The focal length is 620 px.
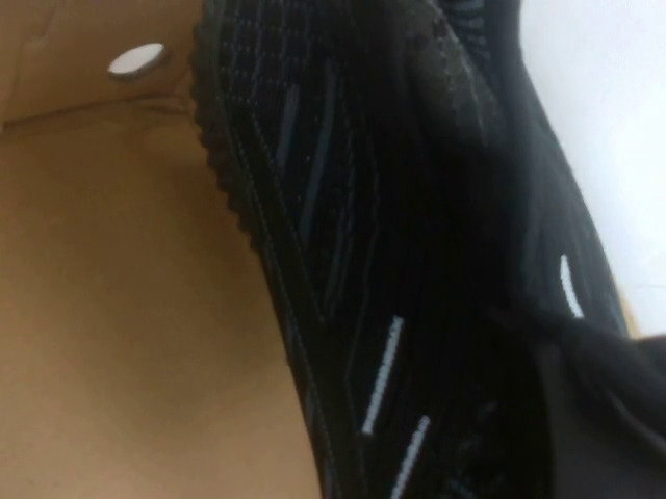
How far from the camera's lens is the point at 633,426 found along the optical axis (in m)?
0.083

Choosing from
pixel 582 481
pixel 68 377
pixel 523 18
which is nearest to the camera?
pixel 582 481

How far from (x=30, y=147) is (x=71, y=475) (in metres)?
0.135

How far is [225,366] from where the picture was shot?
11.40 inches

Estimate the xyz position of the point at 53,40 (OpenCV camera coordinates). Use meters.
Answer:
(-0.092, -0.074, 0.215)

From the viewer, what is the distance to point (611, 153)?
0.409 metres

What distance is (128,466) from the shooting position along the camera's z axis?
0.839 ft

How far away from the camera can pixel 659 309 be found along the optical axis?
41.9 centimetres

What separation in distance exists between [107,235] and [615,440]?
239 mm

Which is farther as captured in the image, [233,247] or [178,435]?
[233,247]

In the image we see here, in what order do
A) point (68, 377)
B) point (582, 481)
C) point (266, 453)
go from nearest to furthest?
point (582, 481) < point (68, 377) < point (266, 453)

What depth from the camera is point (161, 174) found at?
297 millimetres

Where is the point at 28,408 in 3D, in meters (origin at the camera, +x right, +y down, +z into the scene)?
(-0.113, 0.058, 0.242)

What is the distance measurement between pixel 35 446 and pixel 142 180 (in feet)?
0.399

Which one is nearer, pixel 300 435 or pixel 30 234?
pixel 30 234

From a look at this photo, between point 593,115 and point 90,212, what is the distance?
317 millimetres

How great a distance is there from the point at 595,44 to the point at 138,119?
0.283 meters

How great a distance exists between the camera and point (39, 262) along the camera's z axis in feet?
0.846

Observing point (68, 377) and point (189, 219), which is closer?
point (68, 377)

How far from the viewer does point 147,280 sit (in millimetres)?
280

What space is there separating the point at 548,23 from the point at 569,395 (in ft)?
1.259

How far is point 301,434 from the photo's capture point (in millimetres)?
301

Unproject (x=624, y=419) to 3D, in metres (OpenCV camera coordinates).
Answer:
(0.040, 0.022, 0.084)
